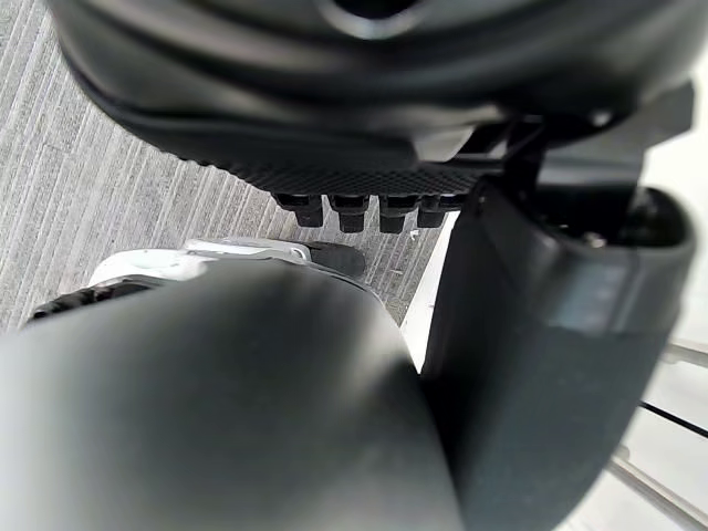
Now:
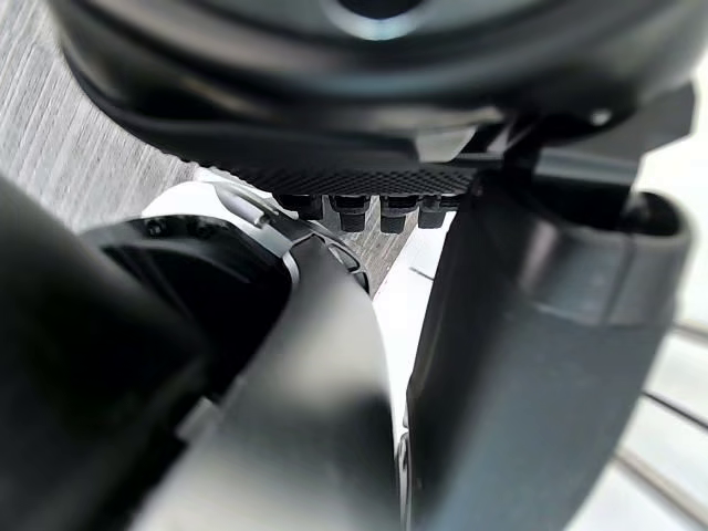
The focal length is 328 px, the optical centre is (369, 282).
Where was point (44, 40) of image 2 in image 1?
[55, 141]
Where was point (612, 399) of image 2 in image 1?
on the gripper
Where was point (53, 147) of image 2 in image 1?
[70, 239]
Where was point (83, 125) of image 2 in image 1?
[97, 215]
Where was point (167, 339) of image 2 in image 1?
out of view
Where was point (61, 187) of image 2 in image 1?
[79, 276]
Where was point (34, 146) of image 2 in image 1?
[52, 240]
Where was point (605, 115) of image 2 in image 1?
on the gripper
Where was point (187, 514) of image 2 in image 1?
out of view
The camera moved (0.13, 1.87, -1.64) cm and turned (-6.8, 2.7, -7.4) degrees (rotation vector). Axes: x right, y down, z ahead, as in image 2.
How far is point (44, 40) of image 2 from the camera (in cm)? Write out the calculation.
In image 1: (55, 141)
Lens distortion: too large to triangulate
Depth by eye ≈ 51.1 cm
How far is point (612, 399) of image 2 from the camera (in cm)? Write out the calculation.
In image 1: it moves with the camera, so can't triangulate
Depth by eye ≈ 4.8 cm
